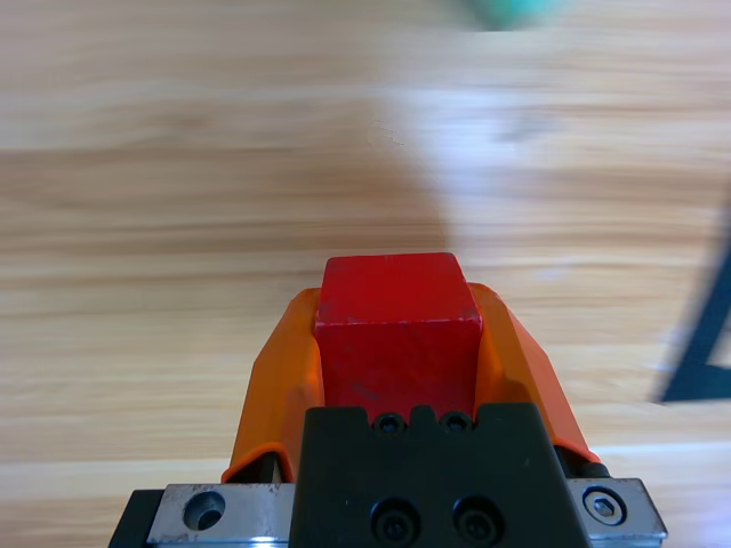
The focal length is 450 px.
Seen from the camera, of the tape seen at x=703, y=355 and the red cube seen at x=396, y=331 the further one is the tape.
The surface at x=668, y=117 has a depth from the camera of 140 millimeters.
The surface at x=23, y=71 has a depth from the camera of 128 millimeters.
The range from the camera to the surface at x=588, y=120 is 139 millimeters.
